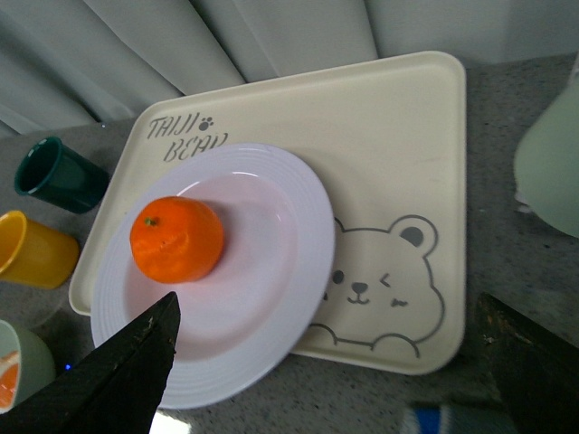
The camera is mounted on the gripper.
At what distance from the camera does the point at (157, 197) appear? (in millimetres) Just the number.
361
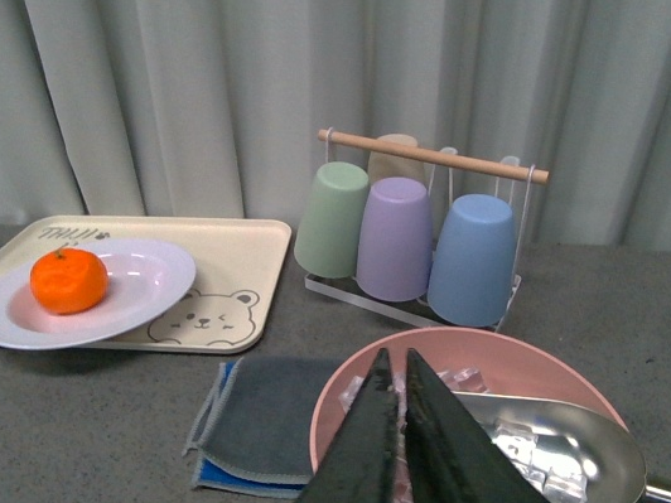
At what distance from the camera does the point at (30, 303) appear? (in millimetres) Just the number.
552
